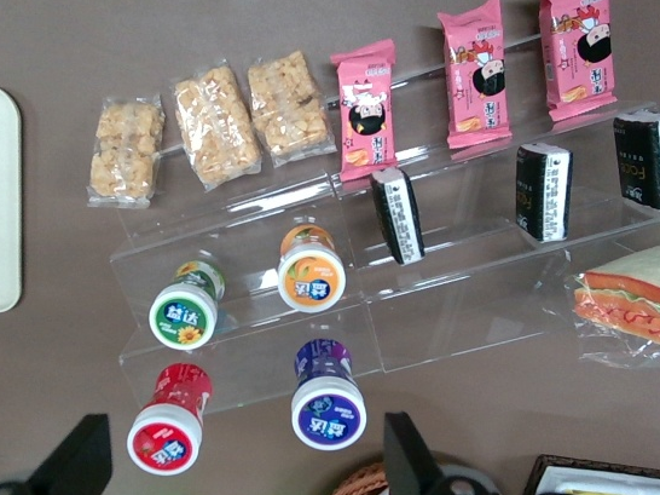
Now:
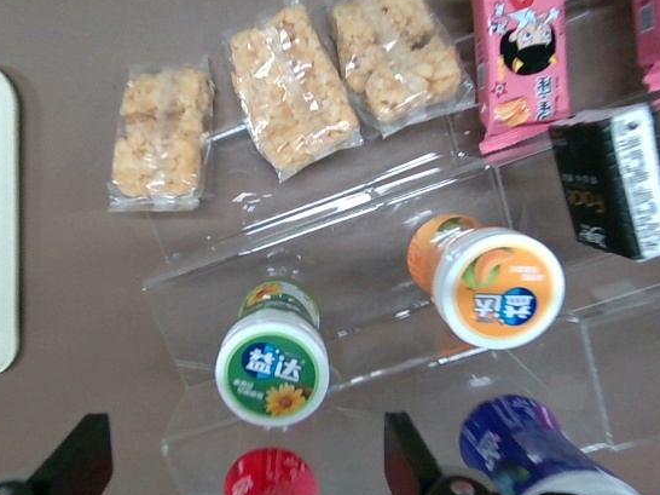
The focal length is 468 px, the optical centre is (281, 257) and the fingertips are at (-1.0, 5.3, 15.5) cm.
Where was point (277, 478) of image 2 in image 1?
[184, 379]
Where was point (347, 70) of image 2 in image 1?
[254, 116]
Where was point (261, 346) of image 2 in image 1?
[175, 304]
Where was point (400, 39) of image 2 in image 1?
[292, 97]
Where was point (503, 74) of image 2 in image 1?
[351, 133]
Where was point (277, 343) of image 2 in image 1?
[184, 303]
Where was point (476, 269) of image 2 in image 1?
[295, 268]
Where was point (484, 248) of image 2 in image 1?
[299, 257]
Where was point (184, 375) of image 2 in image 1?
[137, 318]
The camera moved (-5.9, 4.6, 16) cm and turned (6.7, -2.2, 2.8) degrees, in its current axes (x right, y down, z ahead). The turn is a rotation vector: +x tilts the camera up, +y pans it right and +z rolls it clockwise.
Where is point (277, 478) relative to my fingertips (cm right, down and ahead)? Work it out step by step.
Same point in image 1: (184, 379)
Lens distortion: small
Without the rotation = (184, 379) rotated by (-6.7, 2.2, -2.8) degrees = (207, 443)
Parallax in x = 207 − 277 = -70 px
Pixels from centre = 207 − 281 = -74 px
Depth = (focal length × move right − pixels from centre × move ahead) ÷ parallax = (468 × (-5.9) − (-74) × 16) ÷ (-70) = (-2761.2 − (-1184)) ÷ (-70) = -1577.2 ÷ (-70) = 22.5 cm
Right of the camera = (x − centre x) × depth ÷ focal length = (277 − 281) × 22.5 ÷ 468 = -0.2 cm
Down from the camera = (y − centre y) × depth ÷ focal length = (478 − 257) × 22.5 ÷ 468 = 10.6 cm
Offset = (right, down, depth) − fingertips = (-0.2, 10.6, 22.5) − (-1.0, 5.3, 15.5) = (0.8, 5.3, 7.0) cm
Between the fingers? no
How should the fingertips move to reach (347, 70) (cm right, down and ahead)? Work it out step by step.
Same point in image 1: (254, 116)
Lens distortion: small
Without the rotation = (254, 116) rotated by (-6.7, 2.2, -2.8) degrees = (267, 175)
Parallax in y = 175 − 70 = 105 px
Pixels from centre = 175 − 257 = -82 px
Depth = (focal length × move down − pixels from centre × move ahead) ÷ parallax = (468 × 4.6 − (-82) × 16) ÷ 105 = (2152.8 − (-1312)) ÷ 105 = 3464.8 ÷ 105 = 33.0 cm
Right of the camera = (x − centre x) × depth ÷ focal length = (347 − 281) × 33.0 ÷ 468 = 4.7 cm
Down from the camera = (y − centre y) × depth ÷ focal length = (70 − 257) × 33.0 ÷ 468 = -13.2 cm
Offset = (right, down, depth) − fingertips = (4.7, -13.2, 33.0) − (-1.0, 5.3, 15.5) = (5.7, -18.5, 17.5) cm
Between the fingers? no
